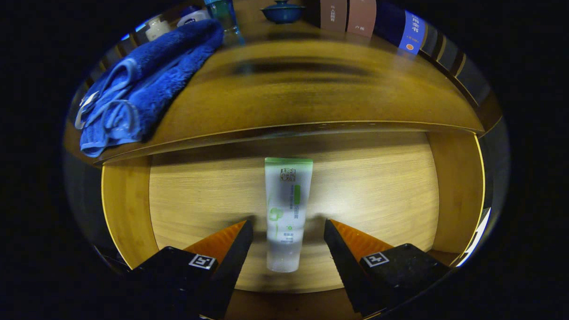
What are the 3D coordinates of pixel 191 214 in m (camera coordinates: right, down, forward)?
(-0.137, 0.091, 0.182)

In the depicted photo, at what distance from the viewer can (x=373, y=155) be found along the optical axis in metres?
0.181

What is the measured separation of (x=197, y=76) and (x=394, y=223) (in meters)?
0.295

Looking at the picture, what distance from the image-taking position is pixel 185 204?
0.186m

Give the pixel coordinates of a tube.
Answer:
(287, 213)

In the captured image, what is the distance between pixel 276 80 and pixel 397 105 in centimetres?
7.7

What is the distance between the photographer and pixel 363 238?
0.096m

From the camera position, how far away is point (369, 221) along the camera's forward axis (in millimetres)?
160

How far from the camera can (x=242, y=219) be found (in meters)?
0.177

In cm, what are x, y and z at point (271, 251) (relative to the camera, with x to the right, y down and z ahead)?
(-1.7, 12.4, 15.2)

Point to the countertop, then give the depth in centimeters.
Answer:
(312,96), 7.6 centimeters

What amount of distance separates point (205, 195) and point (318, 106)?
0.192 meters

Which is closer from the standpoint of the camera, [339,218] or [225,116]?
[225,116]

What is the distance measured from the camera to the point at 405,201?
15.9 cm

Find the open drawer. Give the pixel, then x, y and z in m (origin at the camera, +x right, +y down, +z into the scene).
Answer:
[383, 189], at (0.129, 0.044, 0.168)

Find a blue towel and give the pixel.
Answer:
(147, 81)

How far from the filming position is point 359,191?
0.564 feet

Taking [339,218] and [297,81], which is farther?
[339,218]

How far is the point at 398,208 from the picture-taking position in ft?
0.518

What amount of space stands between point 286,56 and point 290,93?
0.171 feet
